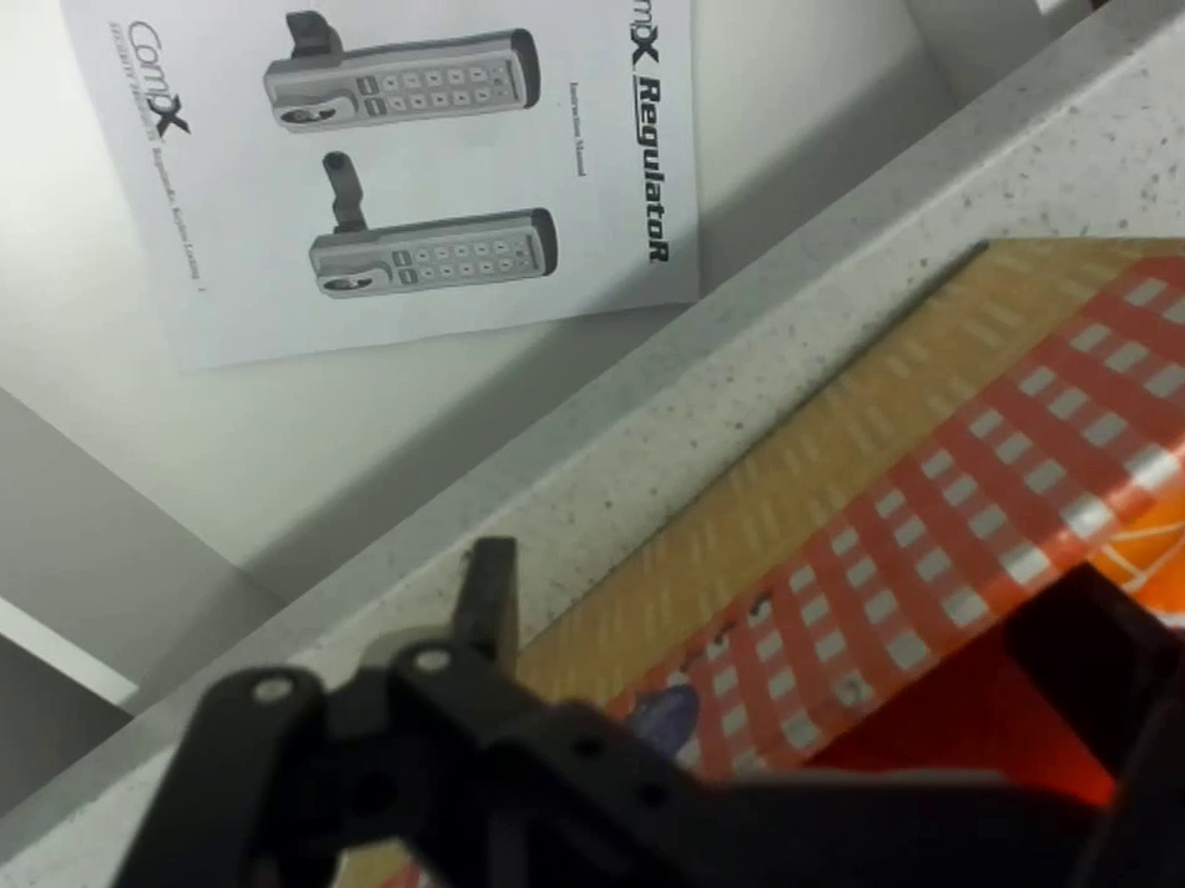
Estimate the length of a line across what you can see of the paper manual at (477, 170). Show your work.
Real size ≈ 20.8 cm
Opposite edges: (122, 184), (692, 163)
Size in pixels = √((692 - 122)² + (184 - 163)²) = 570 px
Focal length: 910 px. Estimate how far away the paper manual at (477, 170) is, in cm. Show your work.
Distance = focal length × real size / size in pixels = 910 × 20.8 / 570 = 33.2 cm
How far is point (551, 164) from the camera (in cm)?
34.0
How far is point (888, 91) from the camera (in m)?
0.341
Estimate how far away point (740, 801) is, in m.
0.083
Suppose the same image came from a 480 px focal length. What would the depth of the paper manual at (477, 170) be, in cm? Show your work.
Distance = focal length × real size / size in pixels = 480 × 20.8 / 570 = 17.5 cm
